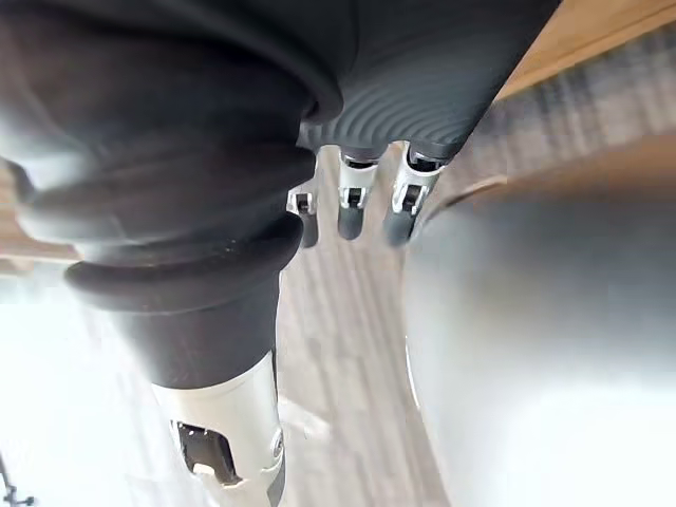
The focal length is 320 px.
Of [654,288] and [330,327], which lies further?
[330,327]

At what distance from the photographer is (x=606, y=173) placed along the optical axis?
64 millimetres

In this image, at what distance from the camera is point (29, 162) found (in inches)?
1.84

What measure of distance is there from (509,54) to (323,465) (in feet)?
2.84

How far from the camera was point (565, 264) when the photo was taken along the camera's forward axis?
0.06m

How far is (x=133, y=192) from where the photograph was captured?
0.05m

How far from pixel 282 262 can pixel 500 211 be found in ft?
0.21

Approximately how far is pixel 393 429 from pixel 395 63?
73.0 cm

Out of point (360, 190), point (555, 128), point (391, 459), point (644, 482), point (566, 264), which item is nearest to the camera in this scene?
point (644, 482)

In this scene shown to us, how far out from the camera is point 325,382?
0.74 meters

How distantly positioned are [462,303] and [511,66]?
58 millimetres

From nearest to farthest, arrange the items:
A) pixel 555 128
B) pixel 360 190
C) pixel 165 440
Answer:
1. pixel 360 190
2. pixel 555 128
3. pixel 165 440

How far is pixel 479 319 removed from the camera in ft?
0.23

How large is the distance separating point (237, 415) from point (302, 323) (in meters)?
0.69

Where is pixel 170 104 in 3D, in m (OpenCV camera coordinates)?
(-0.022, -0.022, 0.044)

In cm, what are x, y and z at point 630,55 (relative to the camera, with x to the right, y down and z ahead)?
(42.6, -29.9, 44.0)

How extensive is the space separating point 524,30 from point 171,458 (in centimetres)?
126.4

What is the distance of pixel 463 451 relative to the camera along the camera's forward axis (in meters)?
0.07

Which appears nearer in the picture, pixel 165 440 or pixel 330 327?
pixel 330 327

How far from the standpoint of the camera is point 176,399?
69 millimetres

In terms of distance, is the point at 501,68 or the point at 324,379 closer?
the point at 501,68

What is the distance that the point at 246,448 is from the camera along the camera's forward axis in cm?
7.8

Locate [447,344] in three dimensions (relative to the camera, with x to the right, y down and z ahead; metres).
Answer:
(0.029, 0.020, 0.079)
